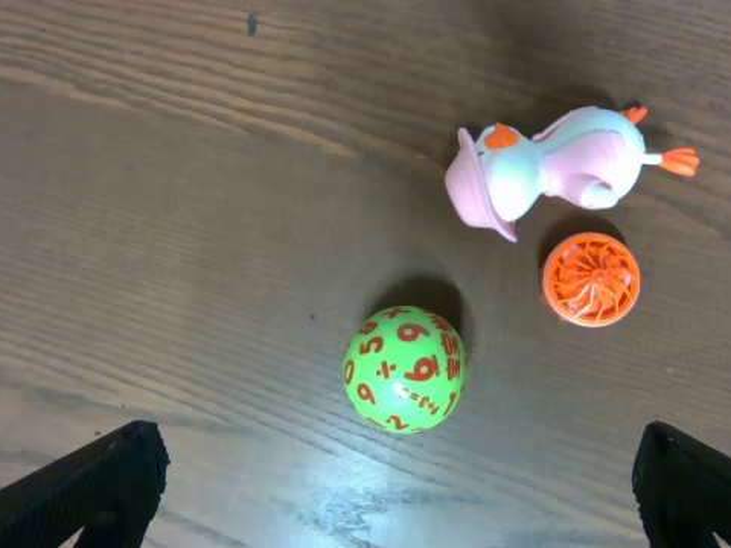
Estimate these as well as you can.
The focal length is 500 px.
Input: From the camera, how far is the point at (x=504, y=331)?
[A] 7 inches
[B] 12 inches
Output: B
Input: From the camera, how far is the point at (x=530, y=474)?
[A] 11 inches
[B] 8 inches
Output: A
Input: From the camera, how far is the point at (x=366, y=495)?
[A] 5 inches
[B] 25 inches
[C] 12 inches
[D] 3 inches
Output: C
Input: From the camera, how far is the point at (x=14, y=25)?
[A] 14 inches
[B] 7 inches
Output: A
